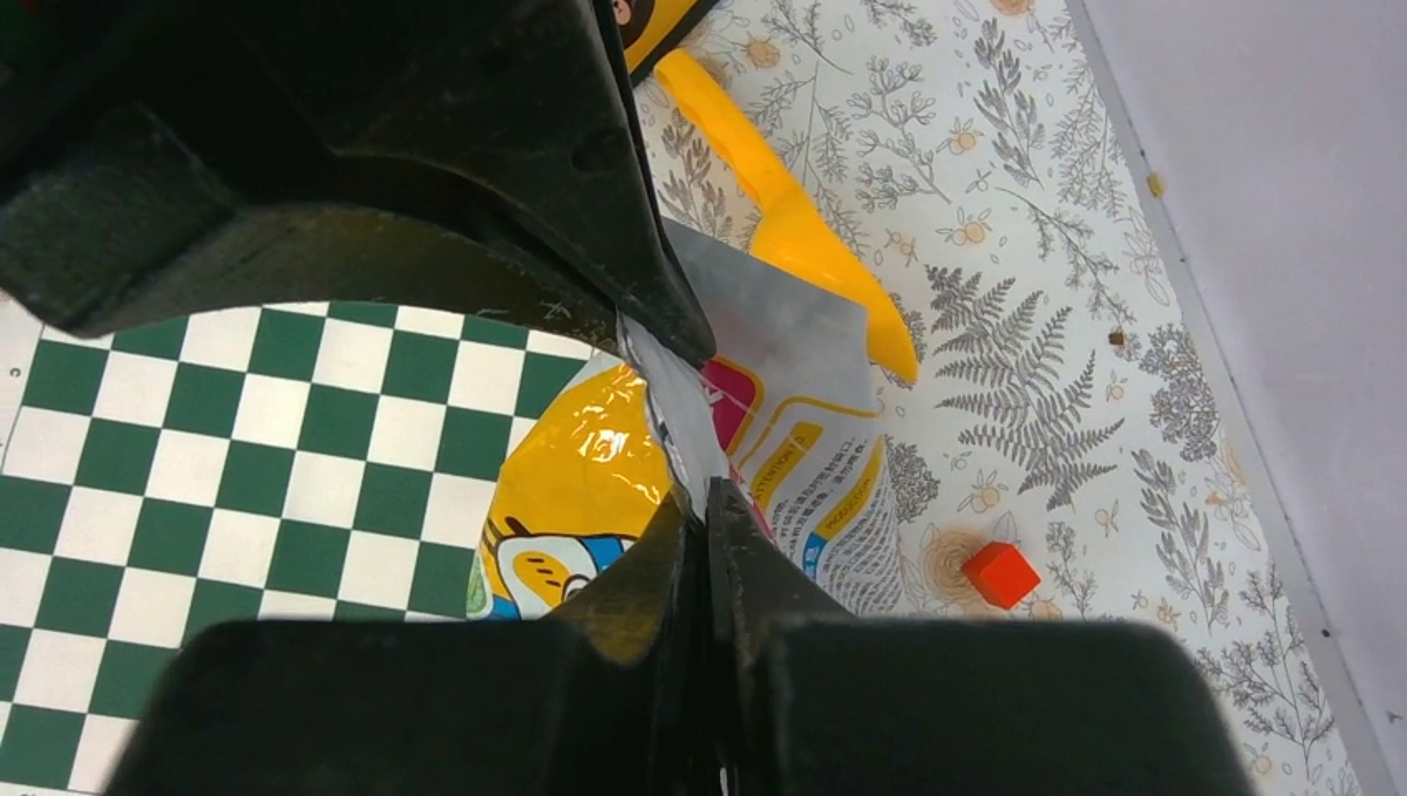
gripper aperture needed for the small red cube? (Unit: centimetres) A rough figure will do.
Answer: 3 cm
Say the depth of the small red cube. (Unit: centimetres) A rough figure will do.
Answer: 38 cm
